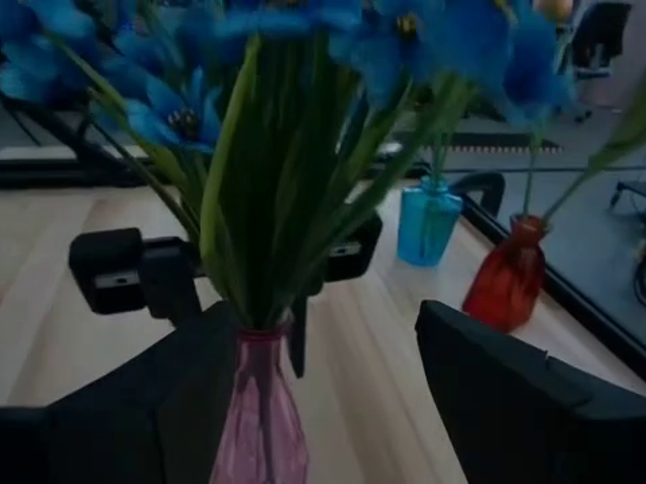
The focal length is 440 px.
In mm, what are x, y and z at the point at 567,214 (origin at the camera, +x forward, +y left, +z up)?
(2628, -1411, 160)

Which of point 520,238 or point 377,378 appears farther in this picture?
point 520,238

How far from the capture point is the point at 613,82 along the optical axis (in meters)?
4.54

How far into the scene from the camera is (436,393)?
0.10 metres

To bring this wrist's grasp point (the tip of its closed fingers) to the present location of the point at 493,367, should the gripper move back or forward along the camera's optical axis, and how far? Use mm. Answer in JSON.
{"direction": "back", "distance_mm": 33}

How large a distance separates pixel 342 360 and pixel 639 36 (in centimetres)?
530.5

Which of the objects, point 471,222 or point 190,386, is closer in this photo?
point 190,386

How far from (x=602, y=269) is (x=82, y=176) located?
89.11 inches

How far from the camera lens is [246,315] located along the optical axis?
0.498ft

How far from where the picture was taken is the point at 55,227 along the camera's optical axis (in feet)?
1.69

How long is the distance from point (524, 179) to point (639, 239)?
30.78 inches

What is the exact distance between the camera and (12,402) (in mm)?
306

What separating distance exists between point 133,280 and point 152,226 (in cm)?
30.0

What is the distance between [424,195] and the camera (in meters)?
0.50

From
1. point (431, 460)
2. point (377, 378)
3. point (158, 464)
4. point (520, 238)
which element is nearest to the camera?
point (158, 464)

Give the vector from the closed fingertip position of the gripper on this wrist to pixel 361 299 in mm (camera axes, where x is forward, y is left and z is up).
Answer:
(347, -36, -40)

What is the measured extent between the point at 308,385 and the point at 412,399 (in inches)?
3.28

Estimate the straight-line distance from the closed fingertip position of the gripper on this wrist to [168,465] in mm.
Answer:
57

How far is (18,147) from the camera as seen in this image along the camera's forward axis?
0.70 meters

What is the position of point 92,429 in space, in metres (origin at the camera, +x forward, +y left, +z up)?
(0.040, 0.022, -0.018)

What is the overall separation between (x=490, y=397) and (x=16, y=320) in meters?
0.43

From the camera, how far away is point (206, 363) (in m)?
0.07

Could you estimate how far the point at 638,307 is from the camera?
190.1cm

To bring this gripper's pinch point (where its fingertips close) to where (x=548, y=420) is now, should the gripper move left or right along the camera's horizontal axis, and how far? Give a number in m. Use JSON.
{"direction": "right", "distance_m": 0.029}

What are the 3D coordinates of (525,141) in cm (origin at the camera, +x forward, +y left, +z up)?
(368.0, -164.6, 81.9)

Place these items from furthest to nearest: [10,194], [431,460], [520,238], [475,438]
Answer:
[10,194] → [520,238] → [431,460] → [475,438]
